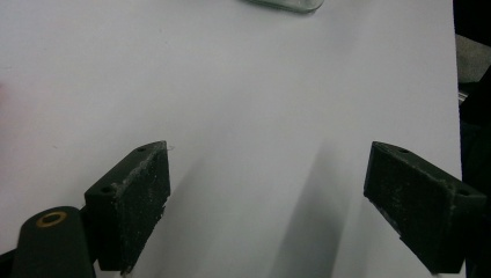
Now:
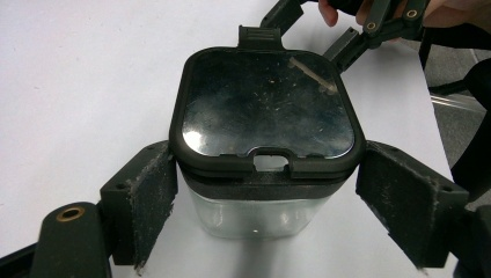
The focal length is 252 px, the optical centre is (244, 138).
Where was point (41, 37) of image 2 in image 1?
out of view
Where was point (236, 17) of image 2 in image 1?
out of view
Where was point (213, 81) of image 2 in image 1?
out of view
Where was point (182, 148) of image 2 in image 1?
moved
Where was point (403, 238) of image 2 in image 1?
on the gripper
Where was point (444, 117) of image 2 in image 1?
[463, 114]
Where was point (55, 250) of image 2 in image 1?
on the gripper
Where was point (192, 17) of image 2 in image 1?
out of view
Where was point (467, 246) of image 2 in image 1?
on the gripper
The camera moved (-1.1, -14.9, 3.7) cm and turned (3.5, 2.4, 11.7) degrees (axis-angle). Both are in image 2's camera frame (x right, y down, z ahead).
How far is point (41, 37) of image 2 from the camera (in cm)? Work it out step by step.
In image 1: out of view, so can't triangulate
Estimated depth ≈ 26.9 cm
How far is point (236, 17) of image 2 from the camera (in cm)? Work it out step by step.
In image 1: out of view, so can't triangulate
Estimated depth ≈ 30.8 cm
